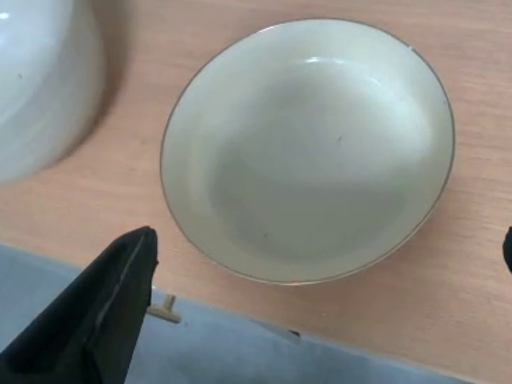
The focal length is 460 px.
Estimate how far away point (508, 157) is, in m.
0.231
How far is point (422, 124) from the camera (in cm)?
23.7
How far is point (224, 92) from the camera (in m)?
0.261
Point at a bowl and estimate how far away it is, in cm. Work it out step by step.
Pixel: (306, 160)
Edges: (162, 151), (452, 151)
Size in pixels = 452 - 162 = 290 px
True size ~ 14.7 cm
Depth = focal length * true size / size in pixels = 460 * 14.7 / 290 = 23.3 cm
